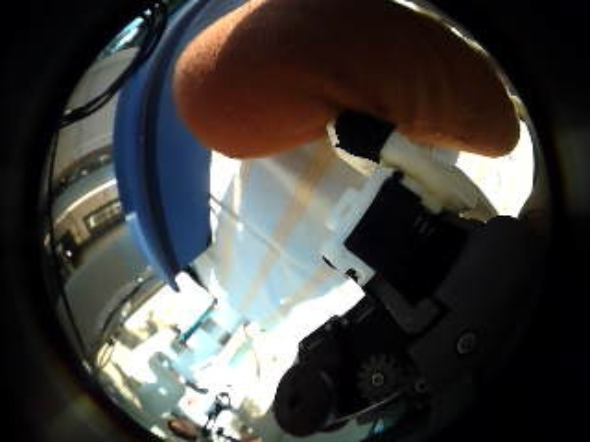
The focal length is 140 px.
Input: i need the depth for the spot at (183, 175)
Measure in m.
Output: About 0.112m.
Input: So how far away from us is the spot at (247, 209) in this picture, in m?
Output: Depth: 0.150m.
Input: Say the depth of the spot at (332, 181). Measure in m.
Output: Estimated at 0.106m.
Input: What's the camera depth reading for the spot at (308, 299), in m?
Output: 0.176m or so.
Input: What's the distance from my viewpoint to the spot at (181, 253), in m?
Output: Around 0.144m.
